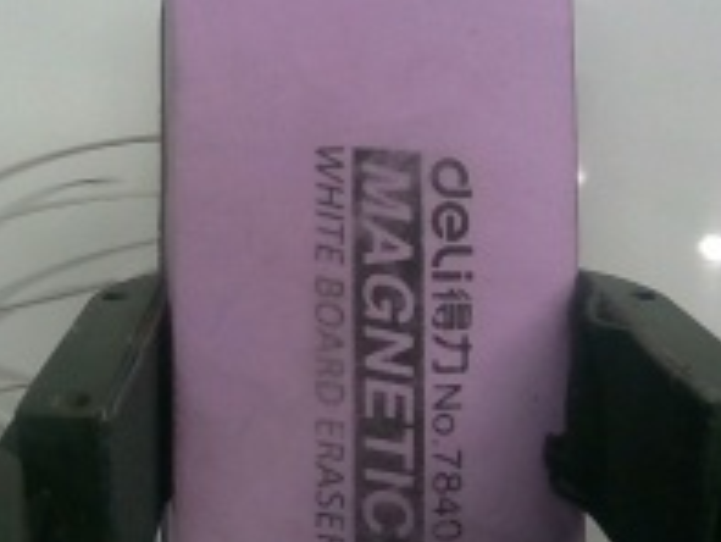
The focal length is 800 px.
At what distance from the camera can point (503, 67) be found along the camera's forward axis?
9.0 centimetres

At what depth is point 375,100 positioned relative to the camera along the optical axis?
8.7 cm

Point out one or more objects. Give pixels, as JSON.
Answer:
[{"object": "grey scribble", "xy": [1, 261]}]

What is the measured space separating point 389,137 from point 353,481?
37mm

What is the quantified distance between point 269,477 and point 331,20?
4.9 centimetres

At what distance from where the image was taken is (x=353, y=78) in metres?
0.09

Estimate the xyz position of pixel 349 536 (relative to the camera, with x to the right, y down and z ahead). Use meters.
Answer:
(-0.001, 0.028, 0.083)

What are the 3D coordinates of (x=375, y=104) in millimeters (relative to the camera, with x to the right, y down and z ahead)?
(1, -18, 87)

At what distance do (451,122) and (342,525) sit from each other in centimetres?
4.5

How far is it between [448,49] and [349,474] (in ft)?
0.15

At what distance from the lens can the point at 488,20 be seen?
9.0 centimetres

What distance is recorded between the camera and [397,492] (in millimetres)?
84

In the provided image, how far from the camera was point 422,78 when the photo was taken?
0.289 ft

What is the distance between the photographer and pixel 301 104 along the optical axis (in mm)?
85

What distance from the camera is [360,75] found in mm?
87
